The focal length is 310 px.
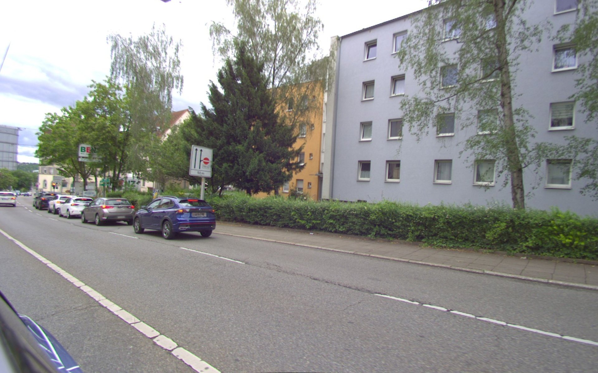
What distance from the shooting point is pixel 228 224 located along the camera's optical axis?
1654 centimetres

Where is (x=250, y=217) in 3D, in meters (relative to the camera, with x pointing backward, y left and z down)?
(-14.97, 2.13, 1.52)

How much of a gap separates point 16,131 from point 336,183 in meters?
31.1

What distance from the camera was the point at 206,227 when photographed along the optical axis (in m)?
11.0

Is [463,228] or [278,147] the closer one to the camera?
[463,228]

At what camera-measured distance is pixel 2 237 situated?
11.4 m

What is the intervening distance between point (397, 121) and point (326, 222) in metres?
11.3

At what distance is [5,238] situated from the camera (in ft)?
36.2

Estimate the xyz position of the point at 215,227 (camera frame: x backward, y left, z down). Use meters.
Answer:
(-11.53, 2.94, 1.50)

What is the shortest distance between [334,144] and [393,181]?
17.3ft

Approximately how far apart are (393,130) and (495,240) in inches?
516

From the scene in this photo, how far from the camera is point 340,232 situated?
11685 mm

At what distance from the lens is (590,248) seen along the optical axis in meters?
7.31

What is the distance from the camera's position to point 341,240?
11402 millimetres

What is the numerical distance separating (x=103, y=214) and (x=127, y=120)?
2100cm

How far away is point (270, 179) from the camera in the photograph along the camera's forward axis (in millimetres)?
17196

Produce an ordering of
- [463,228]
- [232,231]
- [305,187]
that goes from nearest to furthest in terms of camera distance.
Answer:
[463,228]
[232,231]
[305,187]

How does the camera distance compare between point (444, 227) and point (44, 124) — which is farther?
point (44, 124)

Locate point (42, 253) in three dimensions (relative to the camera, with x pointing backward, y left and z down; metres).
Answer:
(-8.39, 6.81, 1.78)

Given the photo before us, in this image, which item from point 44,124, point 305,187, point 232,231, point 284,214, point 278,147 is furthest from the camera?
point 44,124

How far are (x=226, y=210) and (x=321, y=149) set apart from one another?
1524cm

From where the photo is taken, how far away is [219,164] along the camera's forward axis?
18010mm
